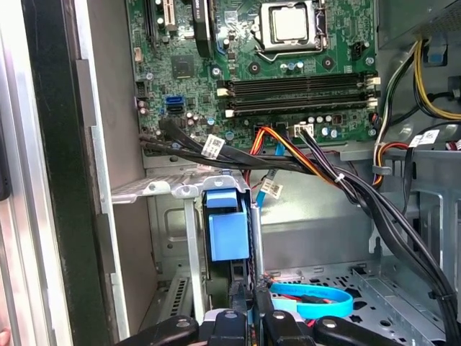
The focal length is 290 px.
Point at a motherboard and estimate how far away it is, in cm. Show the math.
Pixel: (226, 68)
Opposite edges: (134, 74), (375, 74)
Apparent size = 375 - 134 = 241 px
Real size ≈ 24.0 cm
Distance from the camera = focal length · real size / apparent size = 290 · 24.0 / 241 = 28.9 cm
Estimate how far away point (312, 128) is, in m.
0.272
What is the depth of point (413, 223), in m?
0.312
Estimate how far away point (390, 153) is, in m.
0.269
